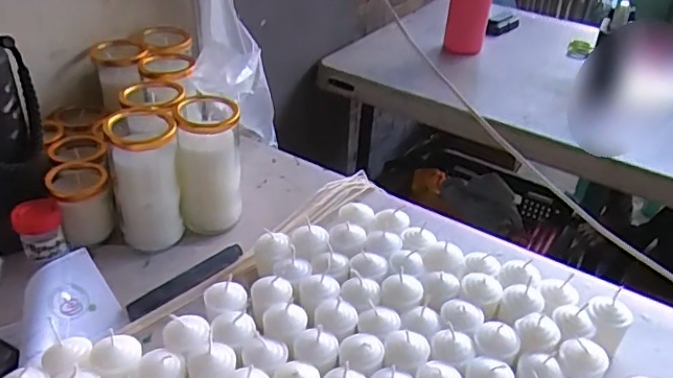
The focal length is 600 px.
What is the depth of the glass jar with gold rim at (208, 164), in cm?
67.5
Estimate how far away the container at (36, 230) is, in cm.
61.3
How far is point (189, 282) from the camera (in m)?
0.605
